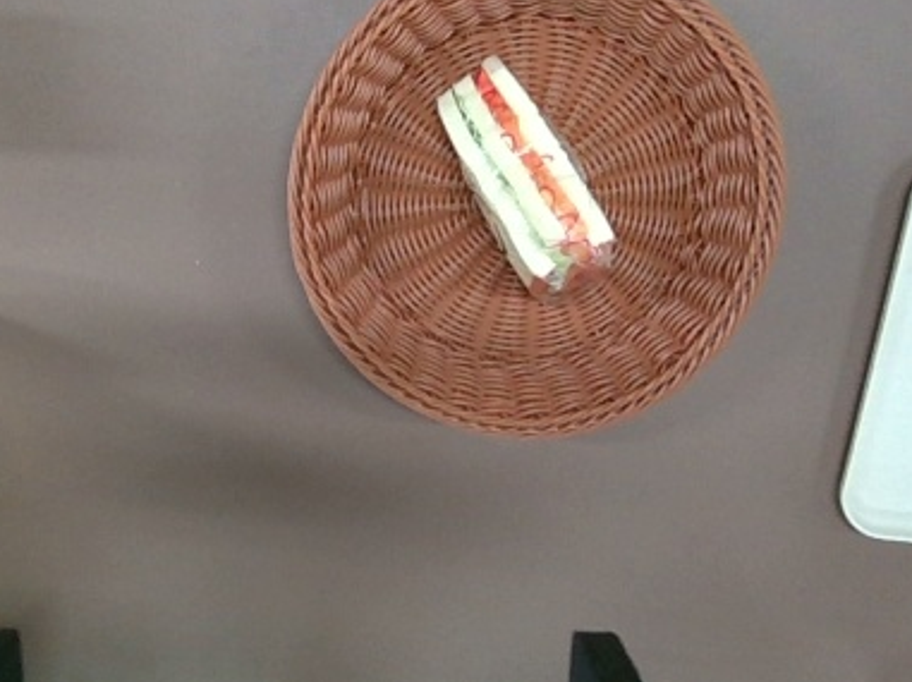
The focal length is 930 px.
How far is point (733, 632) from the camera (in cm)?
67.5
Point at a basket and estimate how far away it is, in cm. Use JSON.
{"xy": [657, 96], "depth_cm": 57.6}
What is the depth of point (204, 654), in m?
0.702
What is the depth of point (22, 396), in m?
0.658
